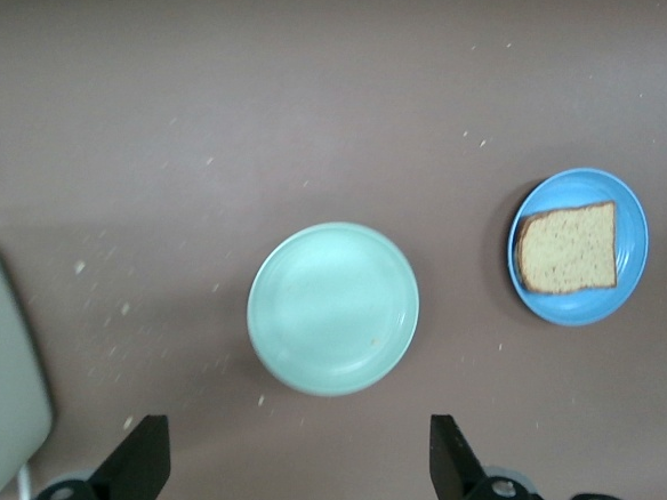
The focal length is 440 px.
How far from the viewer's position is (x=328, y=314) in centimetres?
52.4

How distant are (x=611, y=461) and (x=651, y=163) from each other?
0.418m

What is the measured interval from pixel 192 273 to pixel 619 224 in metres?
0.542

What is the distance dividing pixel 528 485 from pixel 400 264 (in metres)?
0.370

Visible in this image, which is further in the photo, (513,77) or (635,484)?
(635,484)

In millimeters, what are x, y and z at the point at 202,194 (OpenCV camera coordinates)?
(-146, -62, 491)

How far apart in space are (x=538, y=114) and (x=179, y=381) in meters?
0.542

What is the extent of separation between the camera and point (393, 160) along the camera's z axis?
527 millimetres

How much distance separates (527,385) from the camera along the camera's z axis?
587 mm

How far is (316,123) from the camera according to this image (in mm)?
507

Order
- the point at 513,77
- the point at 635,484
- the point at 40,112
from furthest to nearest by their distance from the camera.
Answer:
the point at 635,484
the point at 513,77
the point at 40,112

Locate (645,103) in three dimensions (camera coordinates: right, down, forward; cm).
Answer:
(40.7, -19.1, 57.9)

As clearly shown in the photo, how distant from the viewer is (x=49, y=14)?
0.448 m

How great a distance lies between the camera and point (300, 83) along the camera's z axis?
0.499 metres

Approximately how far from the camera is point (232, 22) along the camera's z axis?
1.573 ft

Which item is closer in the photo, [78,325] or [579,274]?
[78,325]

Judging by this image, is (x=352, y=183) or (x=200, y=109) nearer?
(x=200, y=109)

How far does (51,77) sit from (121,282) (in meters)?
0.224

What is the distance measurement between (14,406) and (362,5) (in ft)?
1.787

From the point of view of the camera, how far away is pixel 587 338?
1.962 feet

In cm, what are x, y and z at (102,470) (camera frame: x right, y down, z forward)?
(-6.1, 5.8, 11.4)

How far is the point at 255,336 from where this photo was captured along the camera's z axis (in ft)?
1.631

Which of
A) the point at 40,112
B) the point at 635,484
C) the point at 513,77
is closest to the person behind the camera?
the point at 40,112
